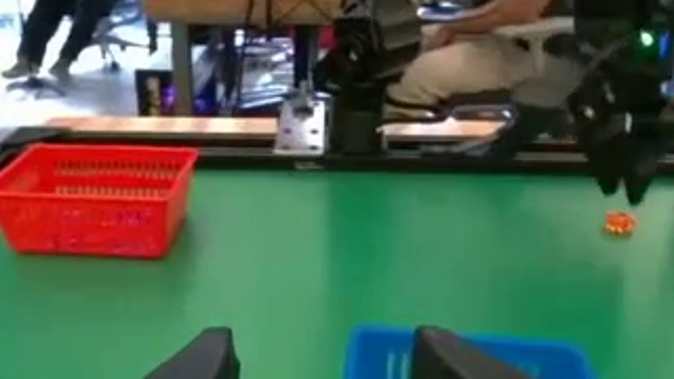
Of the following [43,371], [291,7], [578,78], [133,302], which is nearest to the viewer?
[43,371]

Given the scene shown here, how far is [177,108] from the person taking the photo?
79.97 inches

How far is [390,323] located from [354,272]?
0.222ft

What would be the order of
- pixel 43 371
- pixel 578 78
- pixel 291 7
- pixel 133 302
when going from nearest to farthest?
1. pixel 43 371
2. pixel 133 302
3. pixel 578 78
4. pixel 291 7

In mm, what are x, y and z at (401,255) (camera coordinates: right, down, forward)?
(49, 54, 552)

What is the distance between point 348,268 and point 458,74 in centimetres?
159.9

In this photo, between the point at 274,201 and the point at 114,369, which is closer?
the point at 114,369

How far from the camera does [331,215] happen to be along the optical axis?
2.001 feet

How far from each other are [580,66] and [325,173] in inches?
10.11

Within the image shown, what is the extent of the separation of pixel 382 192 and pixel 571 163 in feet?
0.657

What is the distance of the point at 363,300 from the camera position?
0.491 metres

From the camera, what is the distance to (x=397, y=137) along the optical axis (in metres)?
0.740

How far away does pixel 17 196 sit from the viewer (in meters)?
0.485

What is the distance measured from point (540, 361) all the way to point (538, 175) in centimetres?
39.2

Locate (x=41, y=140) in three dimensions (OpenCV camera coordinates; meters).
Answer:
(-0.319, -0.054, 0.707)

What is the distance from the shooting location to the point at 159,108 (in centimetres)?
244.0

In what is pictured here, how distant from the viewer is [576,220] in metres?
0.624

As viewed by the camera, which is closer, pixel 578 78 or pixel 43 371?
pixel 43 371

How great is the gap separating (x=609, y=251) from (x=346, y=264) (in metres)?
0.215

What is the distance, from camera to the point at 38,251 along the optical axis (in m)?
0.519

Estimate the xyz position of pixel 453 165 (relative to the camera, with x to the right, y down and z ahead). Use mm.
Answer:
(115, -23, 709)

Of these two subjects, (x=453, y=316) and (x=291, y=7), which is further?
(x=291, y=7)

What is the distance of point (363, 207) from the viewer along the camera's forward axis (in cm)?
62.7
